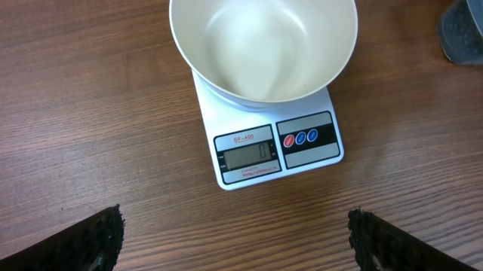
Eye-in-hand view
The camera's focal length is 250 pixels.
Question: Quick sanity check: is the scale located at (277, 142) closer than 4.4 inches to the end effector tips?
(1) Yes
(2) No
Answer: (2) No

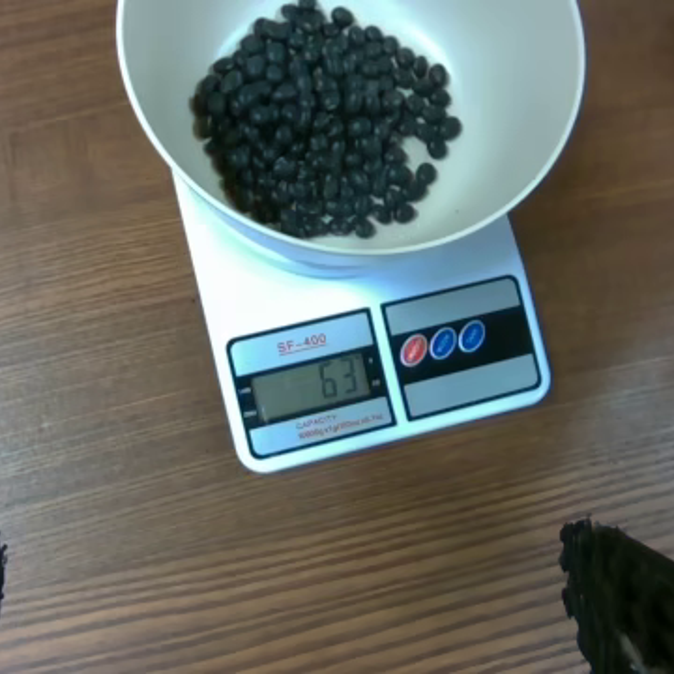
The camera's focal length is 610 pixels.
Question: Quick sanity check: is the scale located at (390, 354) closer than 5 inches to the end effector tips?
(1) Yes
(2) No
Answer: (2) No

